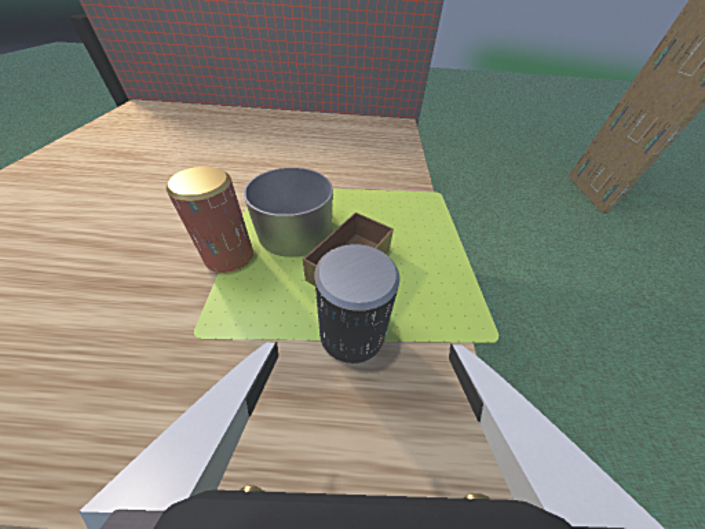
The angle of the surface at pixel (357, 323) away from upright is 0 degrees.
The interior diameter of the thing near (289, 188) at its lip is 115 millimeters.
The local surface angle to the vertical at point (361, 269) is 90 degrees.
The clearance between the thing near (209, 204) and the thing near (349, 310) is 138 millimeters.
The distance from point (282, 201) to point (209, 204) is 169 millimeters.
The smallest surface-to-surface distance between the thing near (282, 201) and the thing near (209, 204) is 10 millimeters.
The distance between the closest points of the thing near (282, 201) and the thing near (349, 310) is 101 millimeters.
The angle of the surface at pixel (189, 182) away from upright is 90 degrees.
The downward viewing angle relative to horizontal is 47 degrees.
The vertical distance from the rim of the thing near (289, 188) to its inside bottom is 74 millimeters.
